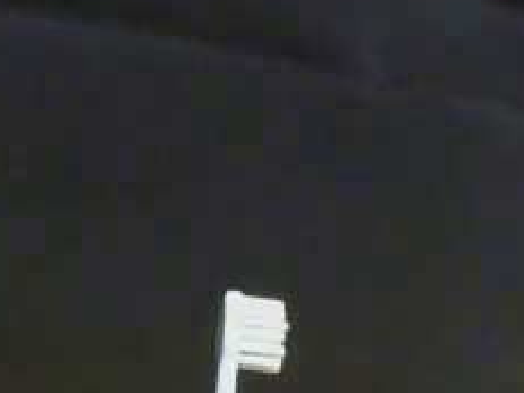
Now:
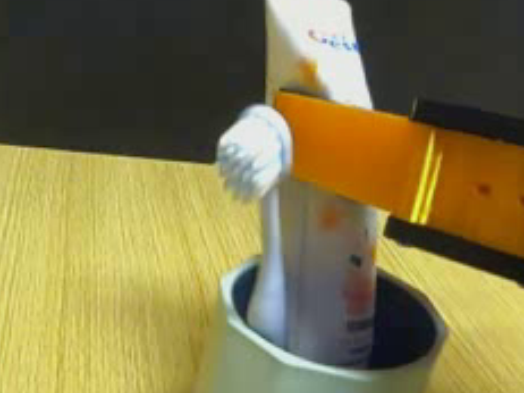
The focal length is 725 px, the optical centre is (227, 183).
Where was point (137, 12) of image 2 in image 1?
[4, 305]
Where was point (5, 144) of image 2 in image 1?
out of view
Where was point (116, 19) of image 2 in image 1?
out of view
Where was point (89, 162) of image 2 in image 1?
out of view
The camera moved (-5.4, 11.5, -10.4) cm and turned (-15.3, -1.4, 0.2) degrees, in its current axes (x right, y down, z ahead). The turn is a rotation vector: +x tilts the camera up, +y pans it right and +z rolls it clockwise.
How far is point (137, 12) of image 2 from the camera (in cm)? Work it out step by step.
In image 1: (4, 305)
Lens distortion: too large to triangulate
Depth by eye ≈ 52.6 cm
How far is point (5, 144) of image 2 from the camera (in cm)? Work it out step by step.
In image 1: out of view, so can't triangulate
Depth by eye ≈ 57.5 cm
